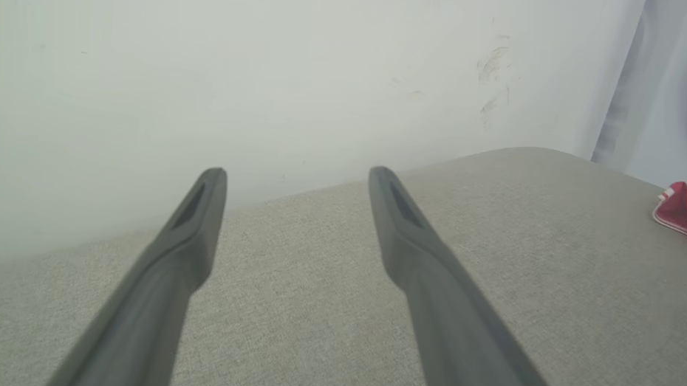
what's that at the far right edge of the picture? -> it's a red item with white trim that looks like fabric, partly cut off by the edge.
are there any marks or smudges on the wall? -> yes, there are some smudges on the wall toward the upper right.
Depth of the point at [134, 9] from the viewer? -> about 397mm
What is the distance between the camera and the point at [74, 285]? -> about 298mm
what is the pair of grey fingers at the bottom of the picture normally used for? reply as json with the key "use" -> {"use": "gripping and picking up objects"}
